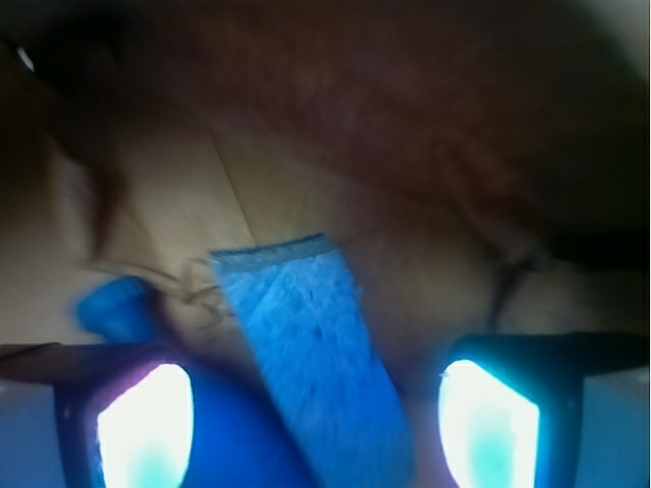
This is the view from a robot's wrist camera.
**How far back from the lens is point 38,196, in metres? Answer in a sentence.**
The distance from the camera to point 38,196 is 0.092 m.

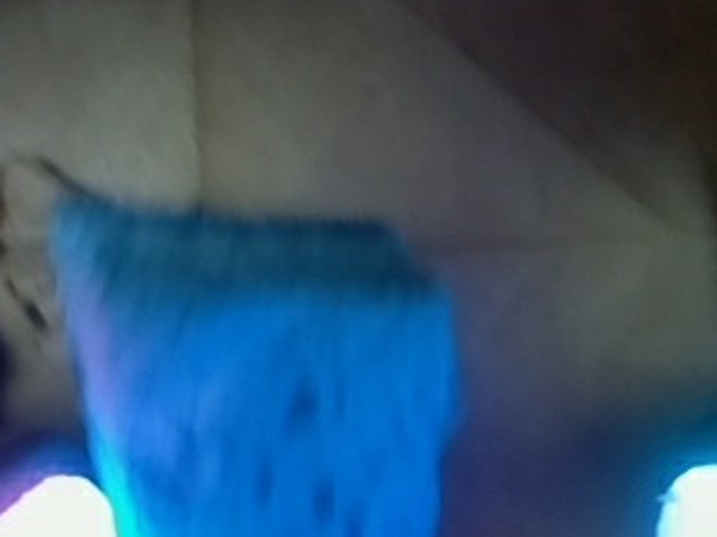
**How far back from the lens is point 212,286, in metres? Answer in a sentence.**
The distance from the camera to point 212,286 is 0.076 m.

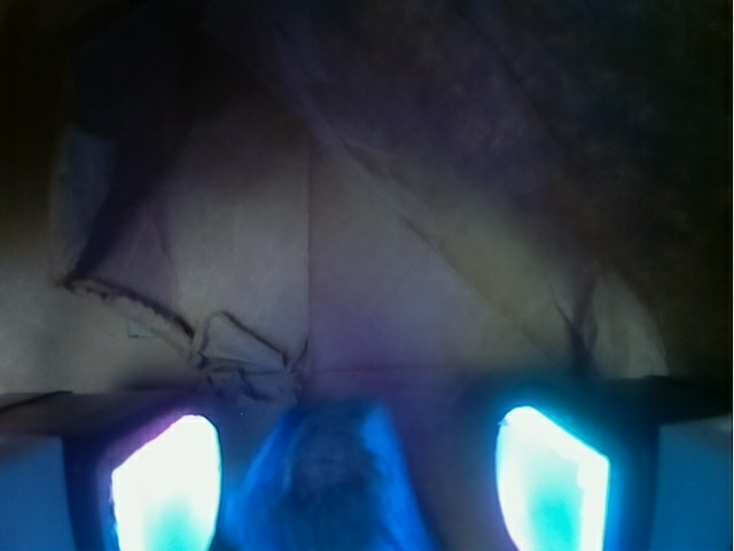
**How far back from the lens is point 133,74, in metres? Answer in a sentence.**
The distance from the camera to point 133,74 is 0.072 m.

